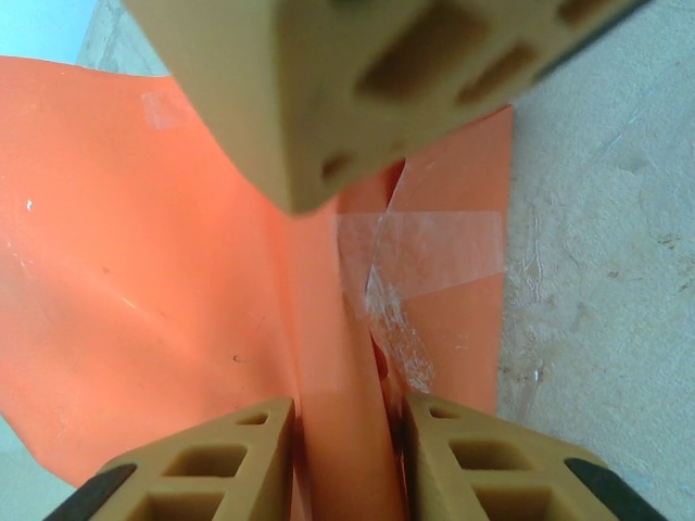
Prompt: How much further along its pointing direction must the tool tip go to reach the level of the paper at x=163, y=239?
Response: The fingertips would draw level with the paper at x=163, y=239 after a forward move of 4.1 centimetres.

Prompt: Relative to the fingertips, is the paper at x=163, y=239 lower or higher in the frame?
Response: The paper at x=163, y=239 is higher in the frame.

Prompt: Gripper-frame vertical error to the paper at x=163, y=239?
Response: Aligning the fingers with the paper at x=163, y=239, as seen in the wrist camera, takes a vertical move of 2.4 centimetres up.

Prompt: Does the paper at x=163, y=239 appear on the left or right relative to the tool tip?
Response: The lateral correction needed for the paper at x=163, y=239 is to the left.

